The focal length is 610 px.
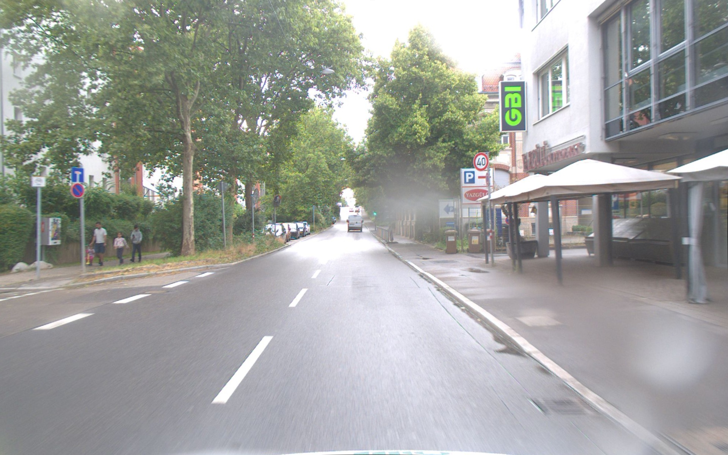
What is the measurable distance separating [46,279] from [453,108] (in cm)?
2649

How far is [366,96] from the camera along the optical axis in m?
41.5

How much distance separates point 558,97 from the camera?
22.7 m

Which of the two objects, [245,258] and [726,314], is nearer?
[726,314]

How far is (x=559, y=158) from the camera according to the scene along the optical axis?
19.1 meters

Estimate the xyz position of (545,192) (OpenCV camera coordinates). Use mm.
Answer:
(3991, -693, 13946)

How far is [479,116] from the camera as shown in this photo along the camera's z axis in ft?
137

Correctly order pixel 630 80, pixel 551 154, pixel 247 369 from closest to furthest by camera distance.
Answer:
pixel 247 369
pixel 630 80
pixel 551 154

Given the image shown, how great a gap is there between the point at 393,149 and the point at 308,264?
1822cm

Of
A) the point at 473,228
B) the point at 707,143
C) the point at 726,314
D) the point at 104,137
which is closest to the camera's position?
the point at 726,314

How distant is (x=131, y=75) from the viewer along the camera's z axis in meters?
20.3

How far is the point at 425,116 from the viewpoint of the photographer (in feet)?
127

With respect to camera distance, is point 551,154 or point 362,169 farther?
point 362,169

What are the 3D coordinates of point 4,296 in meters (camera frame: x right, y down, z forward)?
(-8.66, 1.64, 14.52)

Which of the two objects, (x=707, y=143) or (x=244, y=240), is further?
(x=244, y=240)

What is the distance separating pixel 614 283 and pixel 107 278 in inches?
529

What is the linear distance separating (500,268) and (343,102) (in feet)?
76.8

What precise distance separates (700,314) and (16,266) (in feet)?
76.1

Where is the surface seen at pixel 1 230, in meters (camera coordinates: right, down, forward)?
(-13.68, 0.23, 22.72)

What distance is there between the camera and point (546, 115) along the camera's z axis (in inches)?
894

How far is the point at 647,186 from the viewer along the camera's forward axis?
43.5 feet

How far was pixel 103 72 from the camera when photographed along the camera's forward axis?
21.8 m

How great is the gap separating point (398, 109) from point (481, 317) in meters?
31.2
